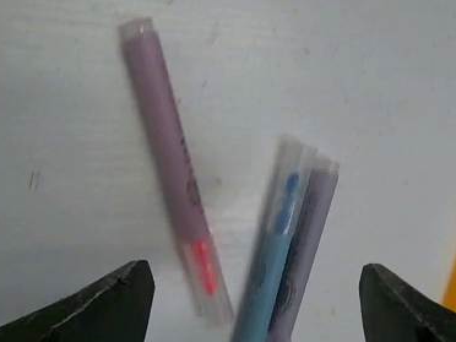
Which direction, right or left, gets the pink pen at column 174, row 177 over to the blue pen at column 262, row 289? -> Right.
I need the image direction: is the pink pen at column 174, row 177 up or down from the blue pen at column 262, row 289 in this shot? -> Up.
